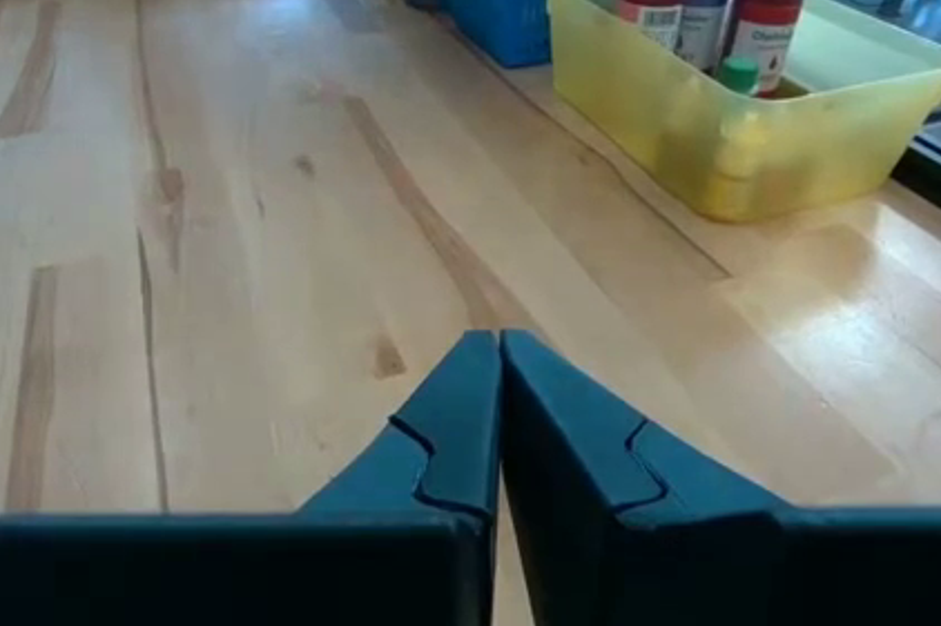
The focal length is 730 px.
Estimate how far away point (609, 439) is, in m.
0.072
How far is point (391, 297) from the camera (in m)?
0.294
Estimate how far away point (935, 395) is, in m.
0.254
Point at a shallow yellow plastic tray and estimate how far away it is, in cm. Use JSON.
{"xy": [754, 159], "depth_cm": 30.9}
